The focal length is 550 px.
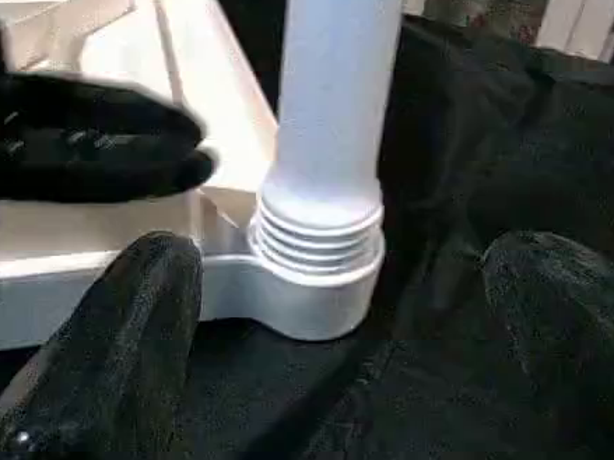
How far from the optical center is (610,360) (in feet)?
0.226

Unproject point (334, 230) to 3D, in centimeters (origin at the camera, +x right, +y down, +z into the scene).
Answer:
(1.0, 0.0, 21.1)

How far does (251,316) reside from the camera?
24.6 centimetres

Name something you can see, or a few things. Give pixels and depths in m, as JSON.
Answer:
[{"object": "socket", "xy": [312, 277], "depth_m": 0.220}]

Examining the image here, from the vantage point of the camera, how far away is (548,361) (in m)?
0.083

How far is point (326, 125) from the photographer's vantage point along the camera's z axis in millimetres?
194

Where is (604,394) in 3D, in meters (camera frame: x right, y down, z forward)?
(0.037, 0.021, 0.070)

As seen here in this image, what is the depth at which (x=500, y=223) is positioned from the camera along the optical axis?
1.092 ft

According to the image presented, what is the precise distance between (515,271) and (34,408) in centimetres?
7.1

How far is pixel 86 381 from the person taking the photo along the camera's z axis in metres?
0.061

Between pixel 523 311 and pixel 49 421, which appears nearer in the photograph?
pixel 49 421

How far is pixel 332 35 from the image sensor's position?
0.177 meters

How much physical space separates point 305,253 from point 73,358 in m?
0.153

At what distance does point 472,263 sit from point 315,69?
0.160 meters

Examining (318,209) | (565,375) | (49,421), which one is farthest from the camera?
(318,209)

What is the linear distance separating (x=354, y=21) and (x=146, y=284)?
4.99 inches

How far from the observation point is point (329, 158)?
202 mm

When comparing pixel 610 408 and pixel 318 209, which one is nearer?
pixel 610 408
